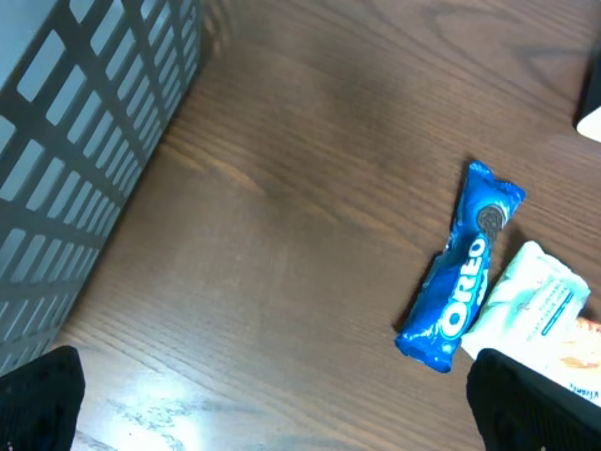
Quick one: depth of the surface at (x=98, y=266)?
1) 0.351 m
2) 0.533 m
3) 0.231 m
1
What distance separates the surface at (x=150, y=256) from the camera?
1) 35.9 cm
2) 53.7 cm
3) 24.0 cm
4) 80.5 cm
1
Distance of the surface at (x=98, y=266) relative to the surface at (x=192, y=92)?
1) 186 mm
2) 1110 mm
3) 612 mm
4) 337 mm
1
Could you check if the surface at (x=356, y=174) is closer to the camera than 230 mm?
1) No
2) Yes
1
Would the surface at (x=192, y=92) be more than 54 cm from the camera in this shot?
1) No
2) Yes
1
